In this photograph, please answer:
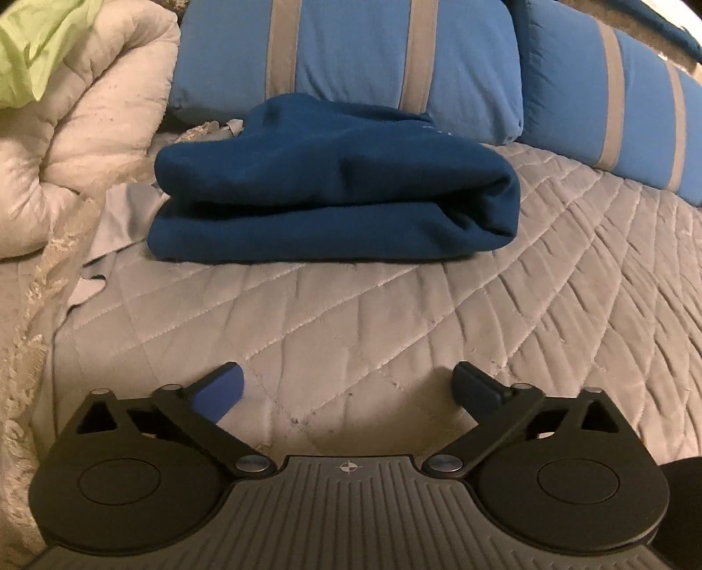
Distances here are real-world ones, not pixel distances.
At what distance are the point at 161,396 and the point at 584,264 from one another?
0.280 m

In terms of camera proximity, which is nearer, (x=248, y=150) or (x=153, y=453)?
(x=153, y=453)

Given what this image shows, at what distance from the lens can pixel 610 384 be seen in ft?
0.423

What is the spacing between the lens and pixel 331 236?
0.192m

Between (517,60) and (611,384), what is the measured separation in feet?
1.688

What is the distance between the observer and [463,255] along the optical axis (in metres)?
0.213

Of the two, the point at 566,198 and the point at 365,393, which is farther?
the point at 566,198

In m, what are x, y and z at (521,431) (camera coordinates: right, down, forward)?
(0.045, 0.036, 0.071)

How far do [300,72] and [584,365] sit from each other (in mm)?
464

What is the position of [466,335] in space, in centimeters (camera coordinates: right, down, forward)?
(6.1, 2.2, 16.2)

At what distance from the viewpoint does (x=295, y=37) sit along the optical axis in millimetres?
351

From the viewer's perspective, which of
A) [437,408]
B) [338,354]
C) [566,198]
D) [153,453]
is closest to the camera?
[153,453]

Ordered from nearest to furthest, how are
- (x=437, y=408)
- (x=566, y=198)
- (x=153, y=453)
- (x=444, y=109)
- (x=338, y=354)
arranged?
1. (x=153, y=453)
2. (x=437, y=408)
3. (x=338, y=354)
4. (x=566, y=198)
5. (x=444, y=109)

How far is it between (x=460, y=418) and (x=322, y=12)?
1.661 feet

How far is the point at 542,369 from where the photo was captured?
14.2cm

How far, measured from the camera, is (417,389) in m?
0.138

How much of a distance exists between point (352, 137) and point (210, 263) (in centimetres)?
12.1

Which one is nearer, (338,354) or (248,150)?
(338,354)

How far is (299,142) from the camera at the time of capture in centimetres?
17.0

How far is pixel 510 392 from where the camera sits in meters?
0.091

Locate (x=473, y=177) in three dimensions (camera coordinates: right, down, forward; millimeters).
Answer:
(71, -66, 169)

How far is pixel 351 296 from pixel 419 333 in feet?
0.146

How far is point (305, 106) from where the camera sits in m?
0.342
